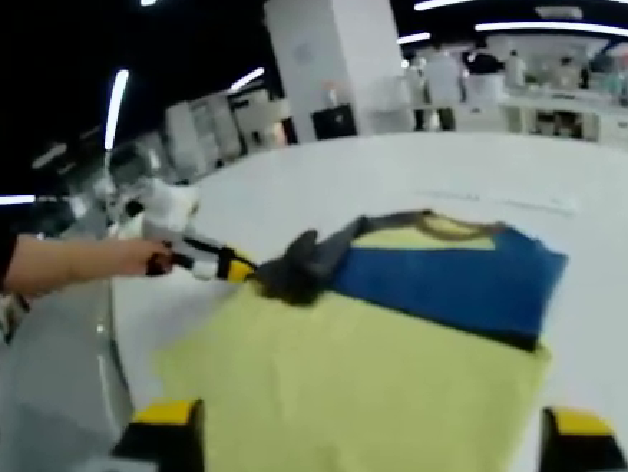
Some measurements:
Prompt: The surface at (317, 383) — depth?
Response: The camera is 23.0 cm from the surface at (317, 383).

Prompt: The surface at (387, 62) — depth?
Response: The camera is 254.7 cm from the surface at (387, 62).

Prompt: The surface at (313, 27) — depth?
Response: The camera is 237.3 cm from the surface at (313, 27).

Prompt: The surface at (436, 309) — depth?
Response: The camera is 24.9 cm from the surface at (436, 309).

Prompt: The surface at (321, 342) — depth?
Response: The camera is 27.0 cm from the surface at (321, 342).

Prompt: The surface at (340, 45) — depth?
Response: The camera is 229.9 cm from the surface at (340, 45).

